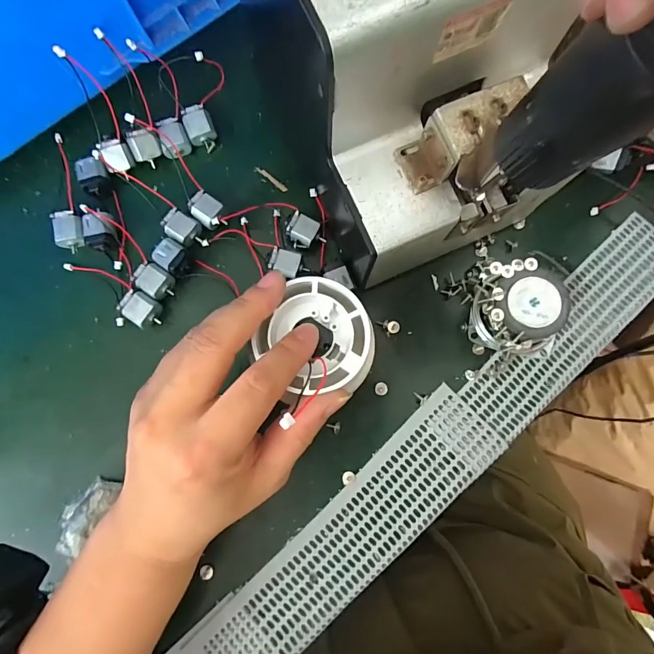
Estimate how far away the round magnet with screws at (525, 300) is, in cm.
25.0
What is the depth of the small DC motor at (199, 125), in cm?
28.0
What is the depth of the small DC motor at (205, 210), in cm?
27.1
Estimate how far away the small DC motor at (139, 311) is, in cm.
26.2
